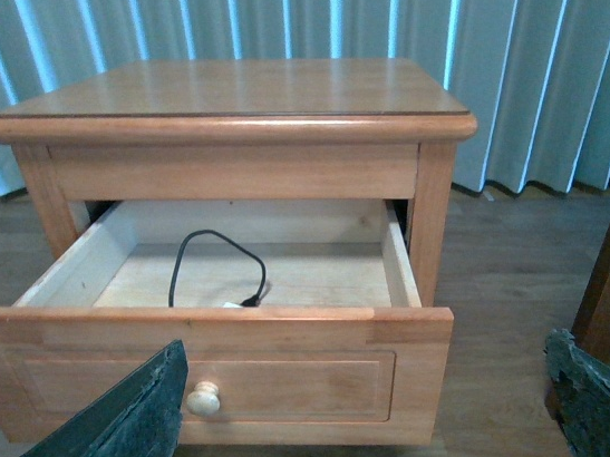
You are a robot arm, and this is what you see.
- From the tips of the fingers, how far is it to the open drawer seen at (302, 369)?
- about 24.3 cm
